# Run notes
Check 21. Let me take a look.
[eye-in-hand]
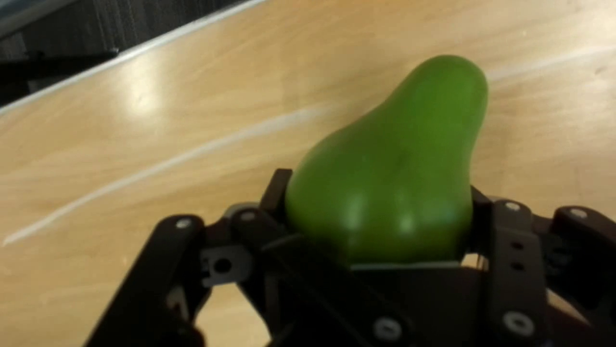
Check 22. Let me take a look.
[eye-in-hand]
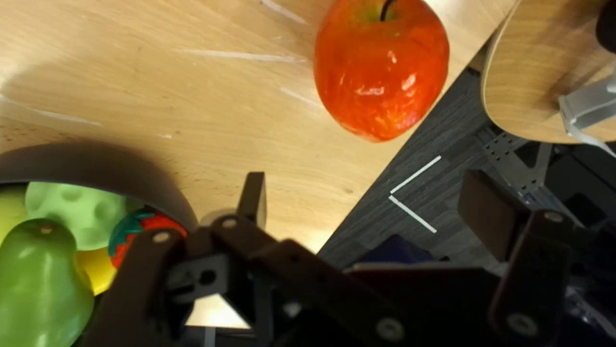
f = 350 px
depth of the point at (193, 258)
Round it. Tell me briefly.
10 cm, roughly.
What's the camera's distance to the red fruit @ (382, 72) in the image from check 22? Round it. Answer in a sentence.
The depth is 16 cm.
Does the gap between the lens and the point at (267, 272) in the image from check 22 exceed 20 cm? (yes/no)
no
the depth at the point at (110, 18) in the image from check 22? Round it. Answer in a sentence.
That's 20 cm.
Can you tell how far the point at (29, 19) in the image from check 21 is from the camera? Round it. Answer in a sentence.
The point at (29, 19) in the image from check 21 sits about 21 cm away.
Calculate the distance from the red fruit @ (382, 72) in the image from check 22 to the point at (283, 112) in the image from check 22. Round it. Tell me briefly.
Close to 10 cm.
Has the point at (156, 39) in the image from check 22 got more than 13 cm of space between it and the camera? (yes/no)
yes
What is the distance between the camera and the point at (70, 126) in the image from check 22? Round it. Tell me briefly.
Approximately 23 cm.
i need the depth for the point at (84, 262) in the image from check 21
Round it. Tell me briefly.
Approximately 23 cm.
